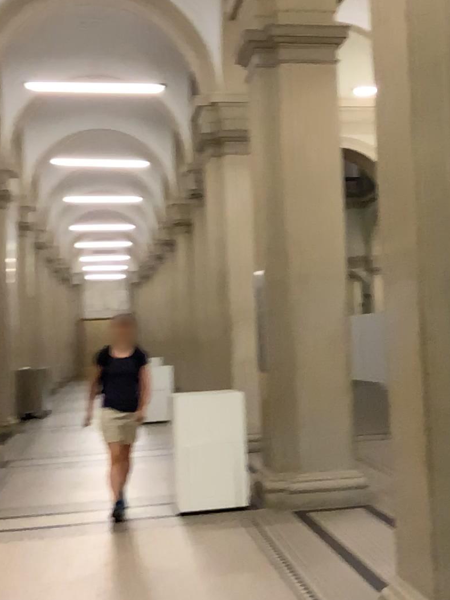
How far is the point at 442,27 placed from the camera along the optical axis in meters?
4.09

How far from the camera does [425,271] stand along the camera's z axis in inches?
161

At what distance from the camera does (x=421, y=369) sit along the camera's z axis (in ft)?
13.5

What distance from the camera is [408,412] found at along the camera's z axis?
13.8 ft

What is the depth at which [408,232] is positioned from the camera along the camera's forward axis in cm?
415

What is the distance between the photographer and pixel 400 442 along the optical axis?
431 centimetres

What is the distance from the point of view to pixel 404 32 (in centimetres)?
427

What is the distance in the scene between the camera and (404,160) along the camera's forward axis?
421 cm
